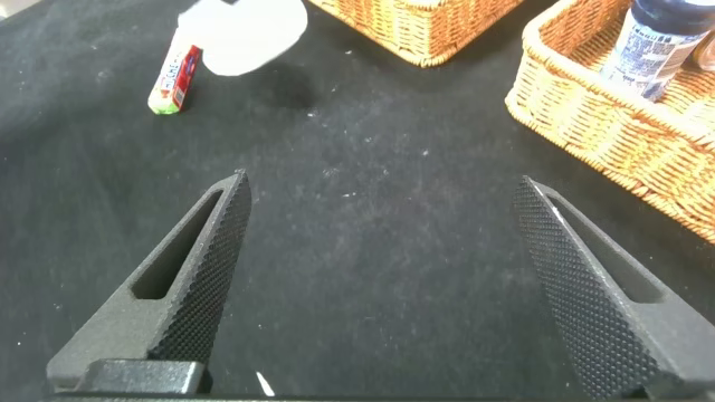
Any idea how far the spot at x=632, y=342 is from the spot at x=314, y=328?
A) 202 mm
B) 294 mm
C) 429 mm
A) 202 mm
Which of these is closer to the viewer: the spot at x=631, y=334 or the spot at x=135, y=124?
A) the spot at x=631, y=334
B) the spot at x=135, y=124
A) the spot at x=631, y=334
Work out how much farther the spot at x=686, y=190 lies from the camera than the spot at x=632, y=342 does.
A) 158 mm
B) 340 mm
A) 158 mm
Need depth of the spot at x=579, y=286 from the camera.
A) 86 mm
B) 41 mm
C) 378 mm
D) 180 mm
A) 86 mm
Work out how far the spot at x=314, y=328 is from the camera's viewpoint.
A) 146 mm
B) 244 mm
B) 244 mm
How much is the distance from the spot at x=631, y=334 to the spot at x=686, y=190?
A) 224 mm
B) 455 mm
A) 224 mm
